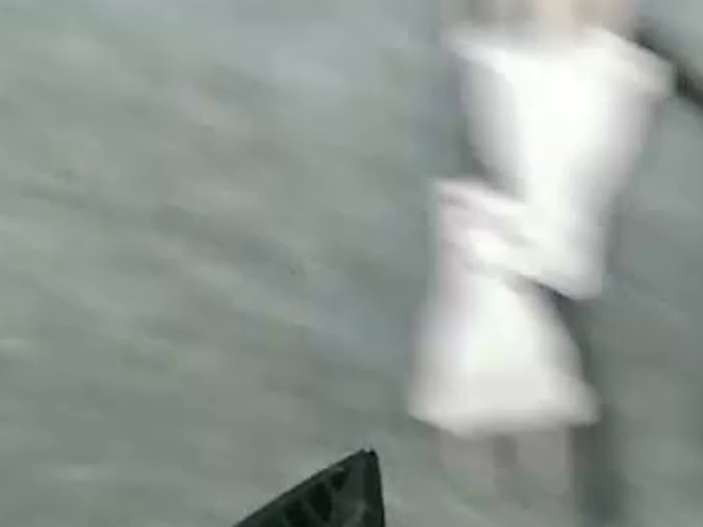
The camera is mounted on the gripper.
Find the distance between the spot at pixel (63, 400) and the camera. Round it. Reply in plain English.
The spot at pixel (63, 400) lies at roughly 16 centimetres from the camera.

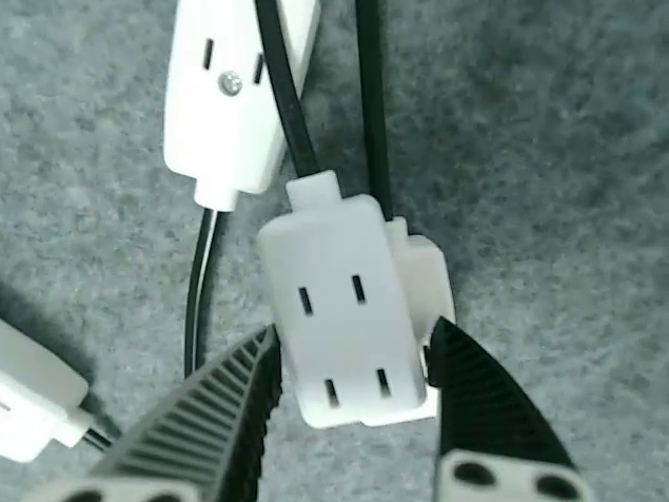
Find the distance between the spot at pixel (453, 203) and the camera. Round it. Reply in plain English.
The spot at pixel (453, 203) lies at roughly 13 centimetres from the camera.

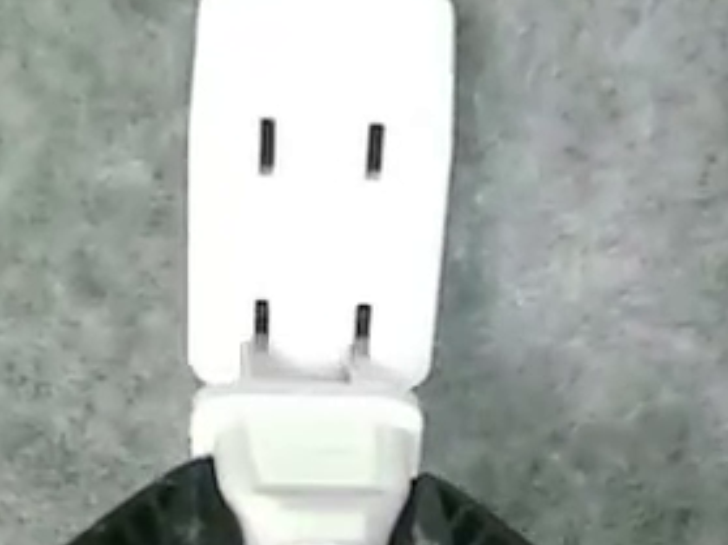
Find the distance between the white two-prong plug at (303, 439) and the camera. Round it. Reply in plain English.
The white two-prong plug at (303, 439) lies at roughly 13 centimetres from the camera.

